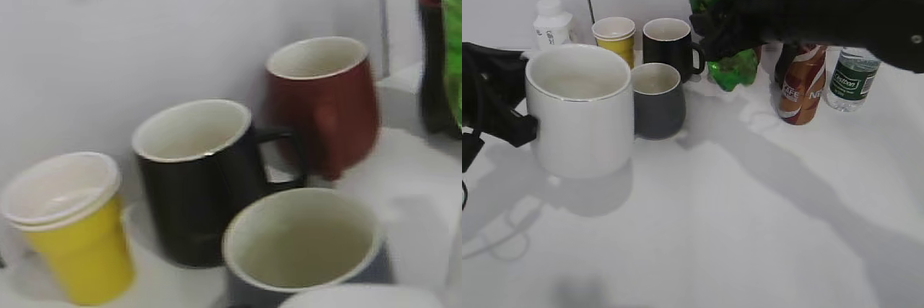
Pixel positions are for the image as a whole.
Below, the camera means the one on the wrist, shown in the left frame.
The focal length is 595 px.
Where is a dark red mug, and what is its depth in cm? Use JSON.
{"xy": [325, 103], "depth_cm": 44.3}
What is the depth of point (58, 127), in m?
0.442
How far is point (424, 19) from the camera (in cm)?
46.0
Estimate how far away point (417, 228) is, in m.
0.412
